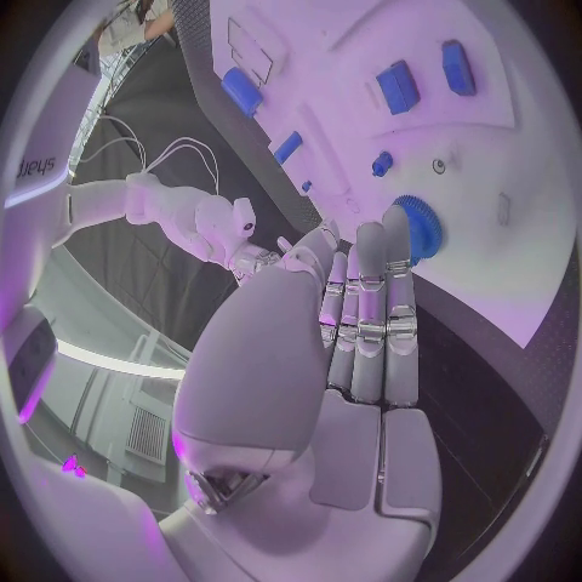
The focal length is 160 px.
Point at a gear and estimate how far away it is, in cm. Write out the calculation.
Pixel: (422, 226)
Opposite edges: (411, 195), (430, 258)
Size in the image = √((430 − 411)² + (258 − 195)²) = 66 px
Real size ≈ 5.4 cm
Distance = focal length × real size / size in the image = 160 × 5.4 / 66 = 13.1 cm
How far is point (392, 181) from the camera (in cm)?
13.4
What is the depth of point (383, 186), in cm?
14.9
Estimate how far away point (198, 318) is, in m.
1.196
